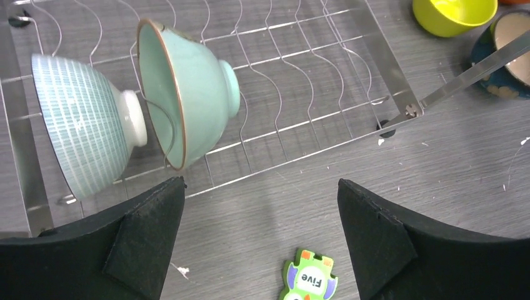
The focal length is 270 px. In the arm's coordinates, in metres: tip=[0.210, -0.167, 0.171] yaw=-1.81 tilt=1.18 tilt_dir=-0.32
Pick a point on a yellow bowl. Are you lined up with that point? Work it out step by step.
Yellow bowl: at (447, 18)
Spot straight below the gripper: (235, 210)
Error right in the picture ≈ 0.267 m
Error up in the picture ≈ 0.247 m
Picture right, in the arm's axes = (cos(yaw), sin(yaw)) = (cos(-1.81), sin(-1.81)) = (-0.237, -0.972)
Picture up, in the arm's axes = (-sin(yaw), cos(yaw)) = (0.972, -0.237)
Move = error right * picture right + error up * picture up = 0.267 * (-0.237, -0.972) + 0.247 * (0.972, -0.237) = (0.177, -0.318) m
New position = tip + move = (0.210, -0.167) + (0.177, -0.318) = (0.387, -0.485) m
Length of the move = sqrt(0.177^2 + (-0.318)^2) = 0.364 m
Lined up (within 0.02 m)? 0.364 >= 0.02, so no
